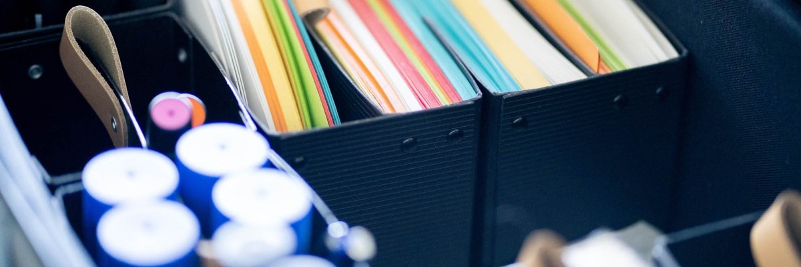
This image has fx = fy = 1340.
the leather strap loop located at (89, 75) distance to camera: 71.6 centimeters.
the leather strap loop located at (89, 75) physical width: 2.8 centimeters.
